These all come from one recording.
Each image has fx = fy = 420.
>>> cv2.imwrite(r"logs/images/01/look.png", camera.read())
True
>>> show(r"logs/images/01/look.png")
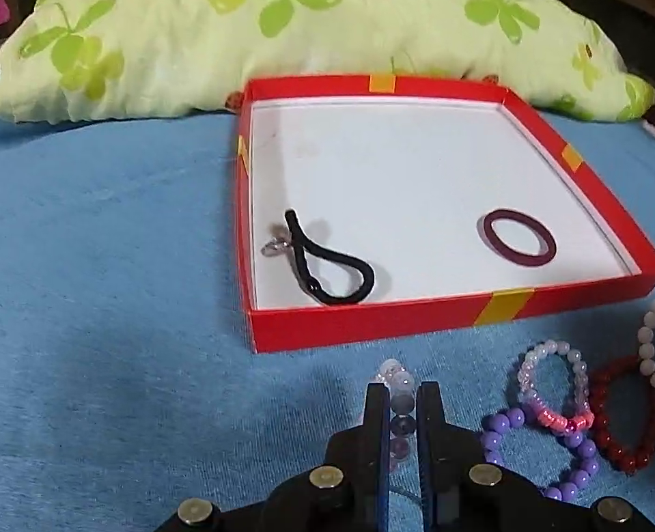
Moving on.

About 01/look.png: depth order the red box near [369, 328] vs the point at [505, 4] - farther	The point at [505, 4].
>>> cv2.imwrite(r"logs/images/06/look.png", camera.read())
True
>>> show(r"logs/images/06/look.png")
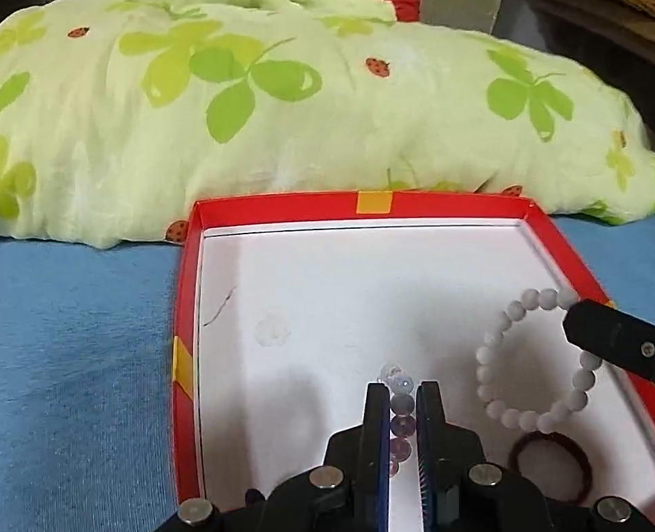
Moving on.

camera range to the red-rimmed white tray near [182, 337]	7.8 inches.
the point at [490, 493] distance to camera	2.6 inches.
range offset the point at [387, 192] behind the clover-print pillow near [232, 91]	1.9 inches.
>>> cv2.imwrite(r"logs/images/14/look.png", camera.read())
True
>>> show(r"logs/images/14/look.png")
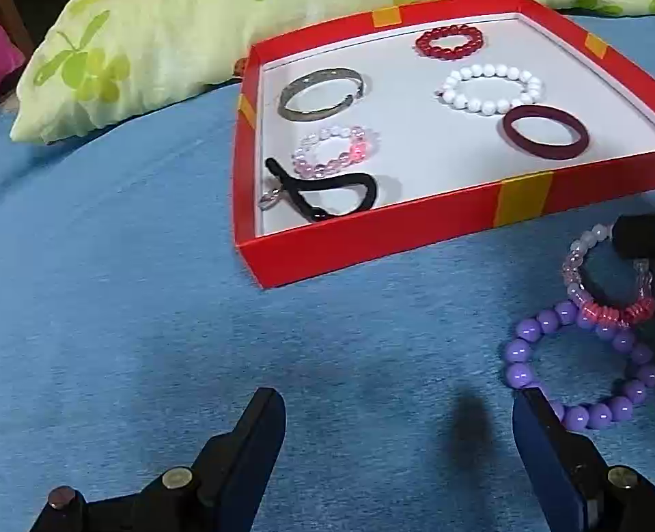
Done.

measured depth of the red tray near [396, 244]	7.2 inches.
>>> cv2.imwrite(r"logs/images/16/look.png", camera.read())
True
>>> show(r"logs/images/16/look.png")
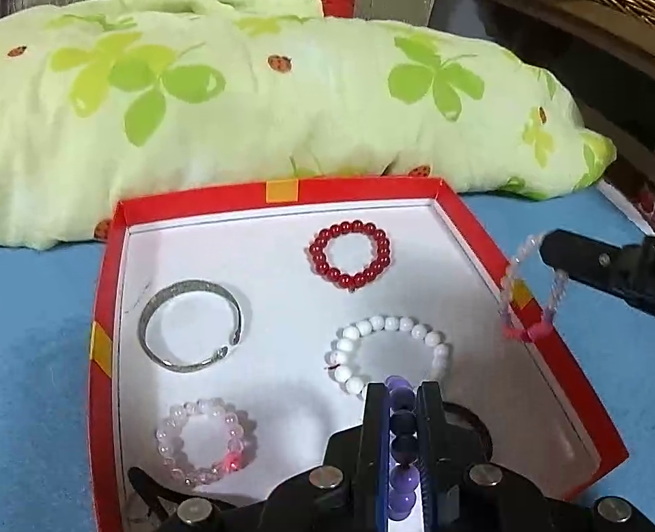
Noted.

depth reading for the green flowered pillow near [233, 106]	10.8 inches.
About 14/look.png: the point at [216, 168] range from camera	10.9 inches.
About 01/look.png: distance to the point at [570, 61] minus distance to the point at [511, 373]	7.5 inches.
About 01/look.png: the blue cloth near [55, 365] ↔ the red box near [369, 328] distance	6.7 inches.
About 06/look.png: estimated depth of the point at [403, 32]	11.9 inches.
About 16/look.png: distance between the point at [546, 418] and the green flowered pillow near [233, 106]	11.4 inches.
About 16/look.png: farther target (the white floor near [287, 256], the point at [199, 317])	The white floor near [287, 256].
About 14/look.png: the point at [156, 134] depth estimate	13.5 inches.
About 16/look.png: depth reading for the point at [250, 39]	11.6 inches.
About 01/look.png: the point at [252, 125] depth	13.4 inches.
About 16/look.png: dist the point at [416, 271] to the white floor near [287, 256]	3.6 inches.
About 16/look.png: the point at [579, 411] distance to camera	8.3 inches.
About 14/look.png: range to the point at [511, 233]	7.1 inches.
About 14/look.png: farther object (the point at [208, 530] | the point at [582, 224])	The point at [582, 224].
